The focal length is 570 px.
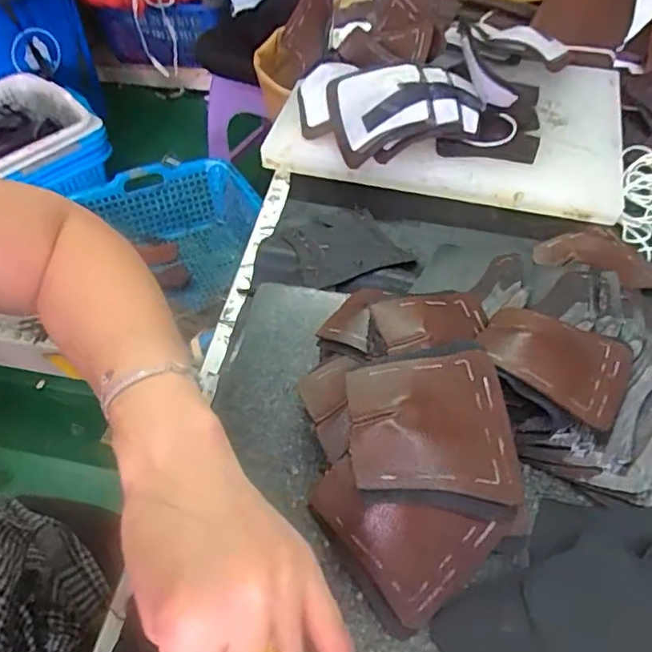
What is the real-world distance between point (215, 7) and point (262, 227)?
183.6 centimetres

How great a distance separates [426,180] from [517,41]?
0.670 feet

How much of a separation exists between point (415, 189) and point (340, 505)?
0.30 m

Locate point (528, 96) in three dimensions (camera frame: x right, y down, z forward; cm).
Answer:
(18.6, -21.1, 52.6)

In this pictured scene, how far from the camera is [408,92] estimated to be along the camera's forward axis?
45.2cm

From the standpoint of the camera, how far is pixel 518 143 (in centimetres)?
48.2

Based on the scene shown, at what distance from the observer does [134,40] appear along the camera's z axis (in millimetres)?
2038

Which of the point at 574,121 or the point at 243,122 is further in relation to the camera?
the point at 243,122

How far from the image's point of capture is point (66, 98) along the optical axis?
5.528 ft

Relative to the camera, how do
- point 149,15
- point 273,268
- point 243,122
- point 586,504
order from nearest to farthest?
1. point 586,504
2. point 273,268
3. point 243,122
4. point 149,15

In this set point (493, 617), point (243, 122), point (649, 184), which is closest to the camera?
point (493, 617)

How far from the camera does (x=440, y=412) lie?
0.28m

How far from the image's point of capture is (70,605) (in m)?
0.37

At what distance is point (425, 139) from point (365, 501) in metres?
0.32

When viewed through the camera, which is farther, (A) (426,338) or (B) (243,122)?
(B) (243,122)

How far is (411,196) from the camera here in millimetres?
488

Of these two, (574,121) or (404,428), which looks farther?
(574,121)

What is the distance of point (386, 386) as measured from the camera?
0.29 m

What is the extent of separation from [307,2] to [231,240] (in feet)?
2.54

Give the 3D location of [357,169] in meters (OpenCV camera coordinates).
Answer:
(0.026, -0.130, 0.474)

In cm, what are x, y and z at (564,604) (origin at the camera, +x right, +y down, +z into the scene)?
(10.7, 12.5, 25.6)

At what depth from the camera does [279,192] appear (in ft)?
1.66

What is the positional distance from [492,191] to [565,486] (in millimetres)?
248
